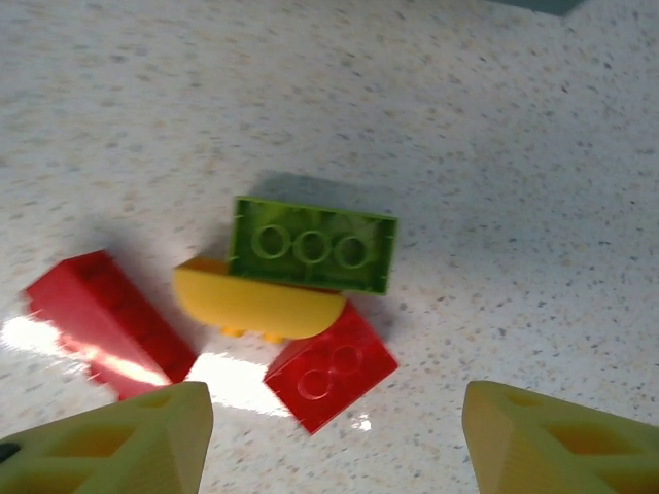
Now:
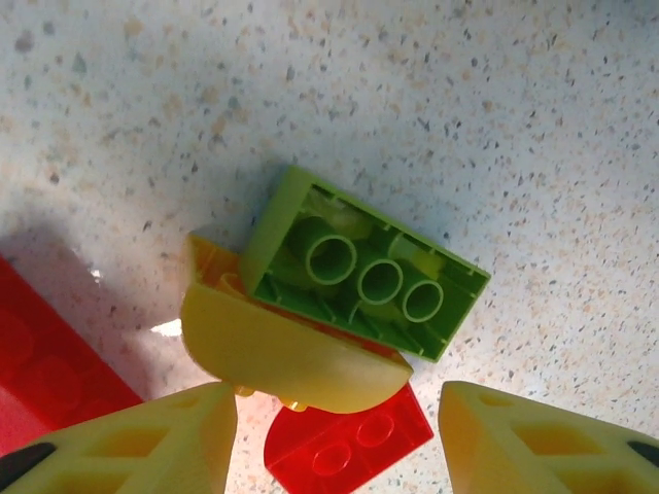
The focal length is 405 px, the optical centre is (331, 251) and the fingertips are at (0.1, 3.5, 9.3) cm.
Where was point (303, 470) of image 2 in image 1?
[293, 390]
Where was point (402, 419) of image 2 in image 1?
[367, 350]
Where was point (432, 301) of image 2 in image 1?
[362, 250]
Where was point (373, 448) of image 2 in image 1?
[348, 375]
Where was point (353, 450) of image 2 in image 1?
[332, 376]
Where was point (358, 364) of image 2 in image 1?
[309, 303]
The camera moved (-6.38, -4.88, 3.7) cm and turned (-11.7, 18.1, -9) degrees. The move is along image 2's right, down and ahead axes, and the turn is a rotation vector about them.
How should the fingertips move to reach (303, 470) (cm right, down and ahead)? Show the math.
In image 1: (293, 390)
Lens distortion: small
With the camera's turn undone = (293, 390) rotated by (11.7, -18.1, 9) degrees = (144, 292)
Parallax in y = 292 - 470 = -178 px
Pixels from centre = 292 - 251 = 41 px
Depth = (focal length * move down - pixels from centre * move ahead) / parallax = (405 * (-4.88) - 41 * 3.7) / (-178) = (-1976.4 - 151.7) / (-178) = -2128.1 / (-178) = 12.0 cm
Right of the camera = (x - centre x) * depth / focal length = (303 - 331) * 12.0 / 405 = -0.8 cm
Down from the camera = (y - centre y) * depth / focal length = (470 - 251) * 12.0 / 405 = 6.5 cm
Offset = (right, down, depth) - fingertips = (-0.8, 6.5, 12.0) - (0.1, 3.5, 9.3) = (-0.9, 3.0, 2.7) cm
Would closing now pinch that exact spot? no
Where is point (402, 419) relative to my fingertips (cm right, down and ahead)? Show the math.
In image 1: (367, 350)
Lens distortion: small
With the camera's turn undone = (367, 350) rotated by (11.7, -18.1, 9) degrees = (229, 261)
Parallax in x = 229 - 402 = -173 px
Pixels from centre = 229 - 331 = -102 px
Depth = (focal length * move right - pixels from centre * move ahead) / parallax = (405 * (-6.38) - (-102) * 3.7) / (-173) = (-2583.9 - (-377.4)) / (-173) = -2206.5 / (-173) = 12.8 cm
Right of the camera = (x - centre x) * depth / focal length = (402 - 331) * 12.8 / 405 = 2.2 cm
Down from the camera = (y - centre y) * depth / focal length = (419 - 251) * 12.8 / 405 = 5.3 cm
Offset = (right, down, depth) - fingertips = (2.2, 5.3, 12.8) - (0.1, 3.5, 9.3) = (2.1, 1.8, 3.5) cm
Would closing now pinch that exact spot? no
